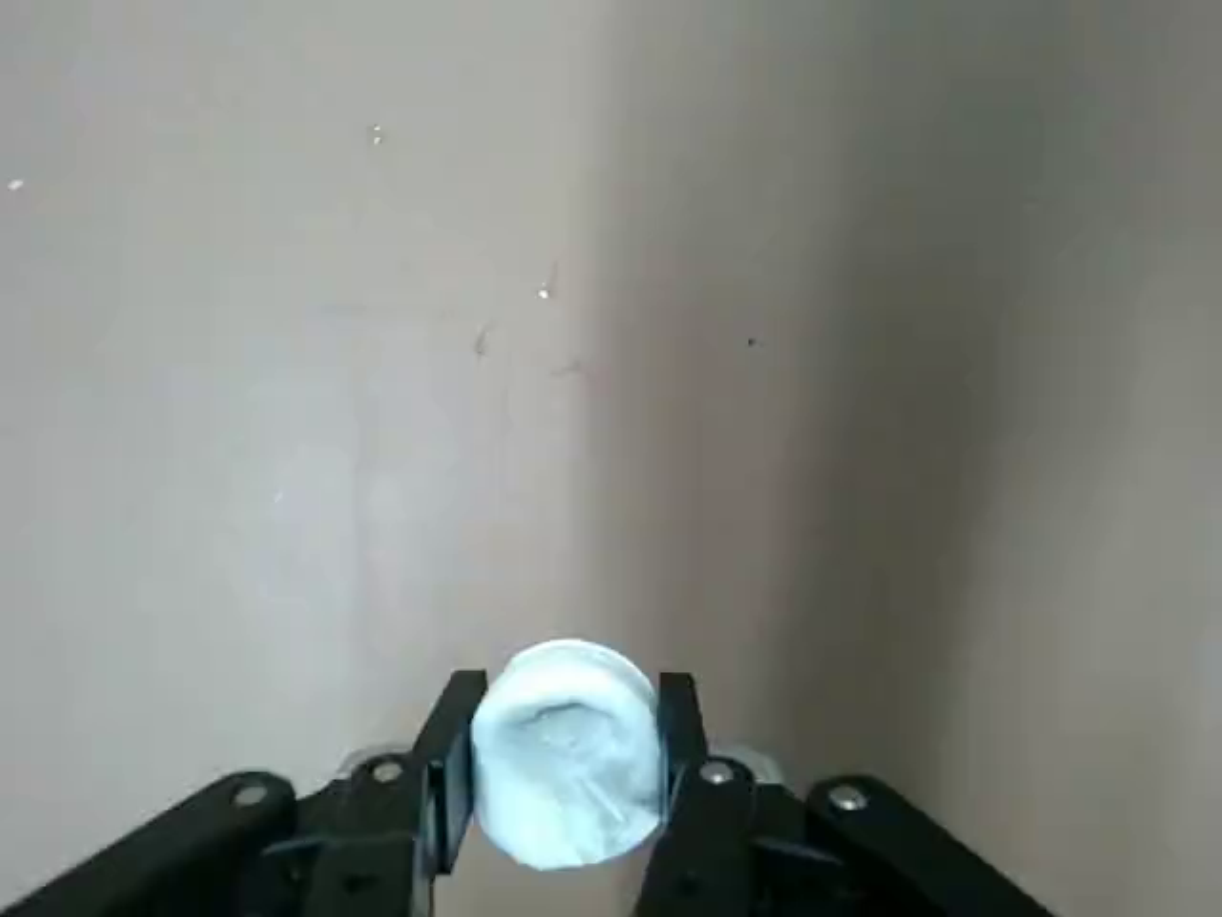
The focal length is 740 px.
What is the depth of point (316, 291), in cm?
33.3
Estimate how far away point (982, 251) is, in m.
0.333
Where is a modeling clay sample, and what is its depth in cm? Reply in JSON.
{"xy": [564, 753], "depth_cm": 13.8}
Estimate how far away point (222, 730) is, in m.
0.375
